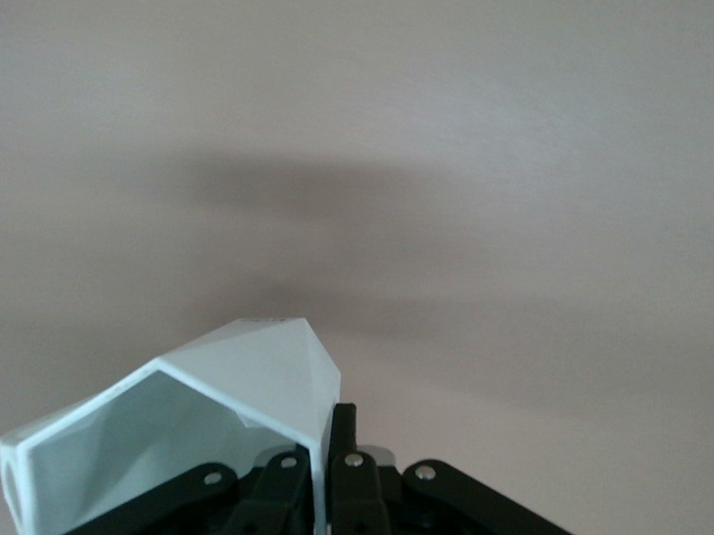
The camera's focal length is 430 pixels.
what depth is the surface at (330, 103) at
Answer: About 25.2 cm.
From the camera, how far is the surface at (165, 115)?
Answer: About 26.5 cm.
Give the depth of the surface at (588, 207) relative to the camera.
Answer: About 25.1 cm.
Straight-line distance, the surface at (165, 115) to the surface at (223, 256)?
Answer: About 9.4 cm.
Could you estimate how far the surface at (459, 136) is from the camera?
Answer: About 24.9 cm.
